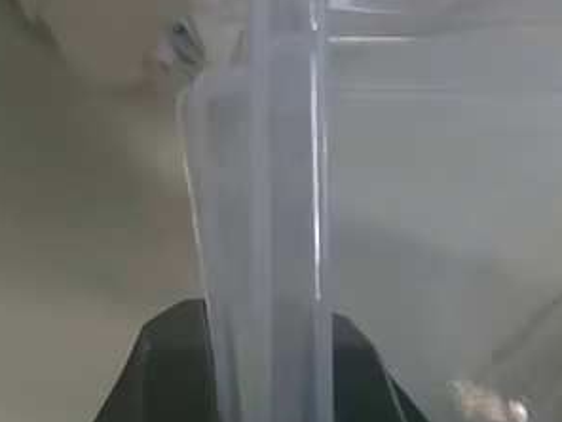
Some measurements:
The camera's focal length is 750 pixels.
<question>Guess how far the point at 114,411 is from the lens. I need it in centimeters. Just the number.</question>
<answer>6.8</answer>
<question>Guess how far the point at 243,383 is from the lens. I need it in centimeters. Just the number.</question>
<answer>7.5</answer>
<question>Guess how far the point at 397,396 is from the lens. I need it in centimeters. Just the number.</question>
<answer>7.4</answer>
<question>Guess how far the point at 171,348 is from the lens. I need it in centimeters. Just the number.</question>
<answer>7.4</answer>
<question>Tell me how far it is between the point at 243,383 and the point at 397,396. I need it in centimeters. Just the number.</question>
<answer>1.5</answer>
